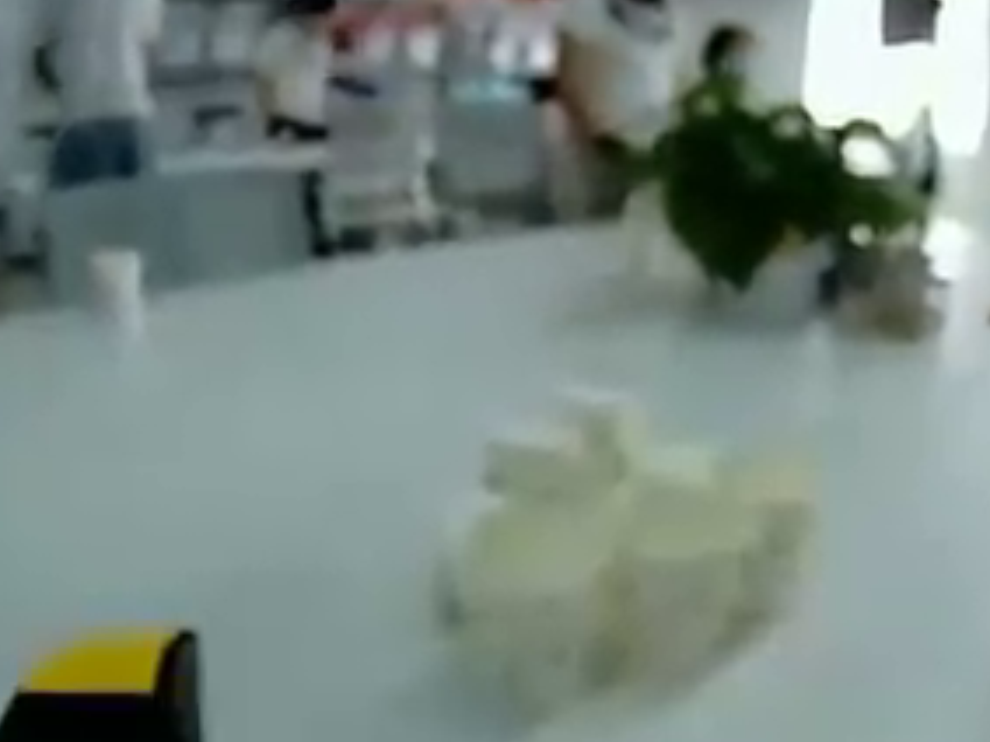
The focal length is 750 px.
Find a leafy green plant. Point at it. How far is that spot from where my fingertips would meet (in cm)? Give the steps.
Where the fingertips would meet: pixel (588, 606), depth ≈ 12.4 cm
Leafy green plant: pixel (757, 183), depth ≈ 84.8 cm
Ahead = object depth - fingertip depth = 84.8 - 12.4 = 72.4 cm
Right of the fingertips ≈ 18.2 cm
Down from the fingertips ≈ -20.6 cm
Straight-line distance = √(ahead² + right² + down²) = √(72.4² + 18.2² + (-20.6)²) = 77.4 cm
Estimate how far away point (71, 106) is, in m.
1.809
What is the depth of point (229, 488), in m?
0.497
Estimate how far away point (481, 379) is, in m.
0.733
